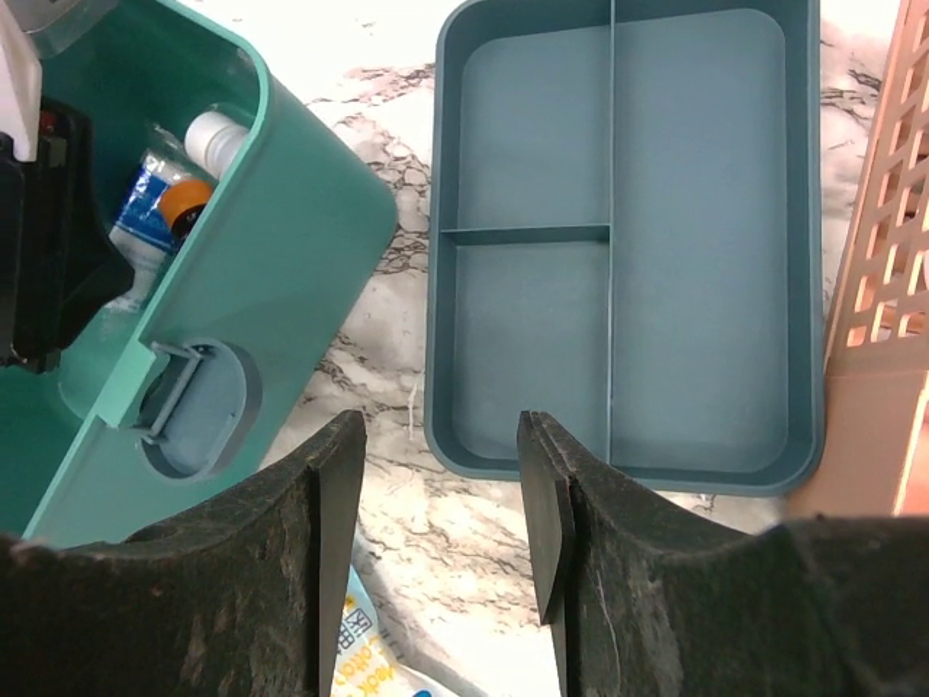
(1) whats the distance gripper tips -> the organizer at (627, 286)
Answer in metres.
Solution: roughly 0.141 meters
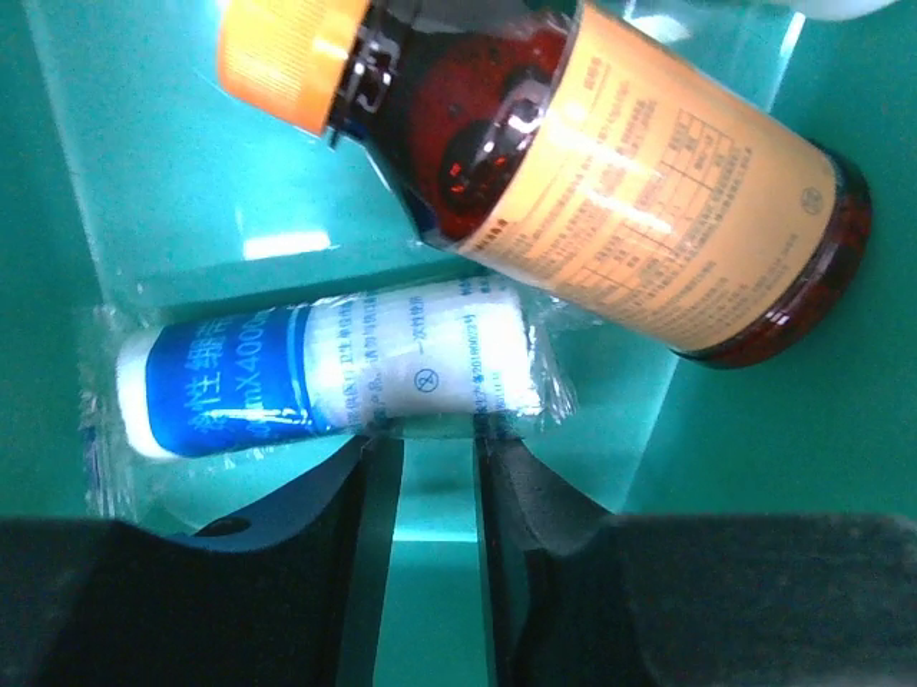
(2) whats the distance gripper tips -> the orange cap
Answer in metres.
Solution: roughly 0.097 meters
